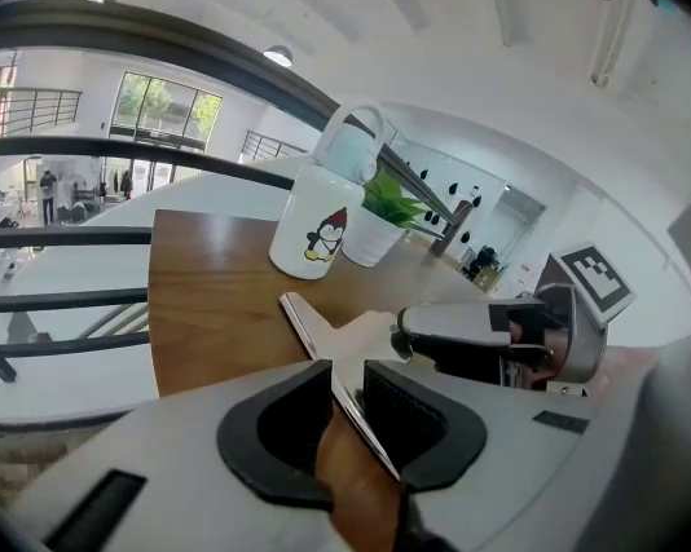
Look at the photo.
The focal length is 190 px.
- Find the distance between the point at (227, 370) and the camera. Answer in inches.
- 4.6 in
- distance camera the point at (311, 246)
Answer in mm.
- 218 mm
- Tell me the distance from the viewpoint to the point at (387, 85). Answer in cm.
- 229.7 cm
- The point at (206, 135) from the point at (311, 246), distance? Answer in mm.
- 7151 mm
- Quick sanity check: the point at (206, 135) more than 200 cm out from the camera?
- yes
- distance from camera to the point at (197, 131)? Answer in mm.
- 4055 mm
